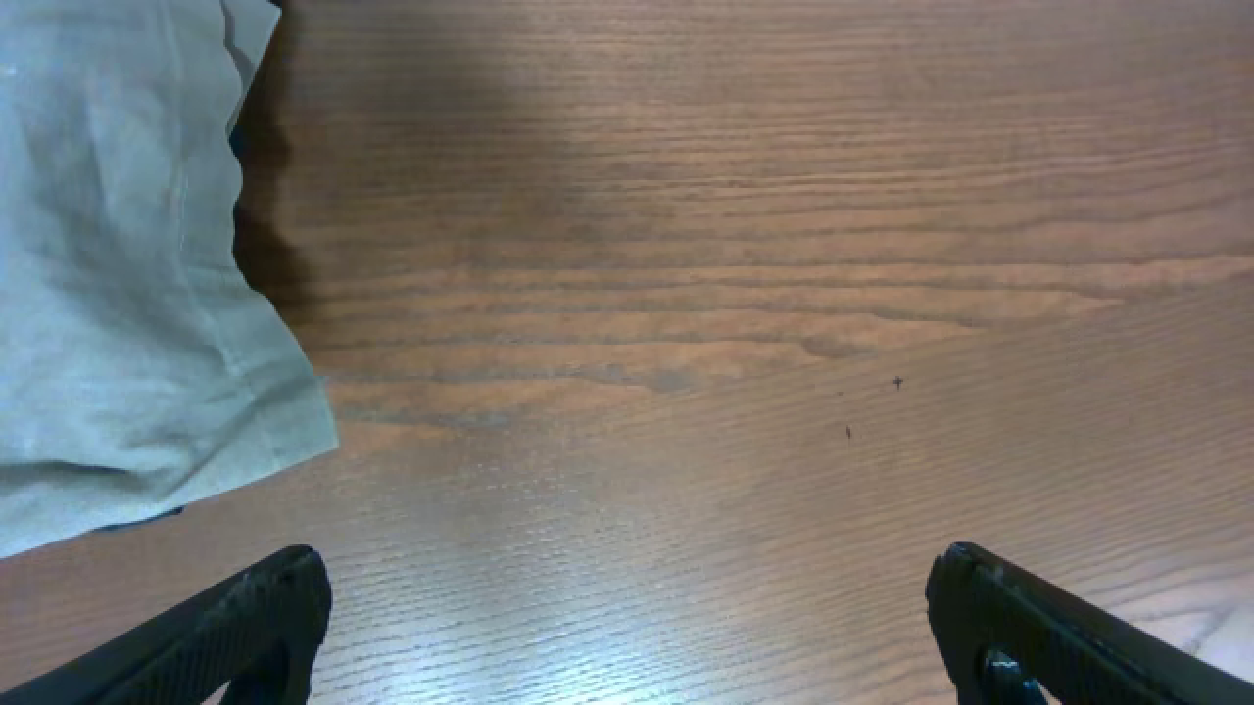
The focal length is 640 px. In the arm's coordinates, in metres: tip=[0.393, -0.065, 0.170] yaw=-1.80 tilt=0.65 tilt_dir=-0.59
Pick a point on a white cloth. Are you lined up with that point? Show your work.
White cloth: pixel (163, 398)
Where the gripper would land, going straight down: (514, 494)
Gap right in the image: about -0.103 m
Gap up in the image: about 0.030 m
Image right, in the arm's axes = (cos(yaw), sin(yaw)) = (cos(-1.80), sin(-1.80)) = (-0.227, -0.974)
Image up, in the arm's axes = (-sin(yaw), cos(yaw)) = (0.974, -0.227)
Move = gap right * image right + gap up * image up = -0.103 * (-0.227, -0.974) + 0.030 * (0.974, -0.227) = (0.053, 0.094) m
Goal = tip + move = (0.393, -0.065) + (0.053, 0.094) = (0.446, 0.029) m
Length of the move = sqrt(0.053^2 + 0.094^2) = 0.108 m
Lined up (within 0.02 m)? 0.108 >= 0.02, so no
